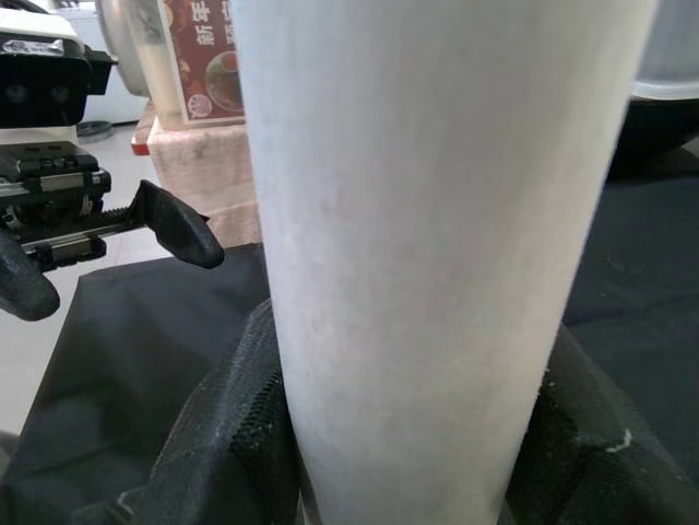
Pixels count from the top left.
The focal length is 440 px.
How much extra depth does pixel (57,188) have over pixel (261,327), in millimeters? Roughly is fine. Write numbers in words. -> one hundred forty-seven millimetres
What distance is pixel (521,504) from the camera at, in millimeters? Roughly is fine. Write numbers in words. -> sixty-six millimetres
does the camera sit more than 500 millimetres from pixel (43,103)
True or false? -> false
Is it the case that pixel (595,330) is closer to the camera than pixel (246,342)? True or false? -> false
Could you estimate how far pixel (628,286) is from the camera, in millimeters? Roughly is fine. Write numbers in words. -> three hundred seventy-nine millimetres
